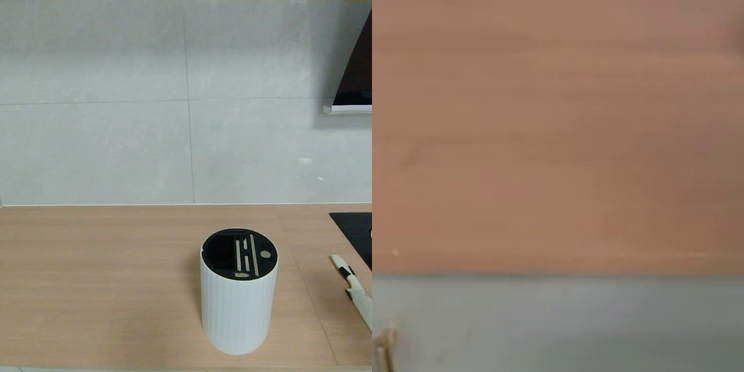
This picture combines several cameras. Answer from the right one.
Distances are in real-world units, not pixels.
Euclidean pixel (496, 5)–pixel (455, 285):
0.328 m.
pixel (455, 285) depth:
0.423 m.
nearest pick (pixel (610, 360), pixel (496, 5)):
Pixel (610, 360).
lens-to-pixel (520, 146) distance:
0.483 m.
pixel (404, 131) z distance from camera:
0.488 m.
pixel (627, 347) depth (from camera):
0.487 m.
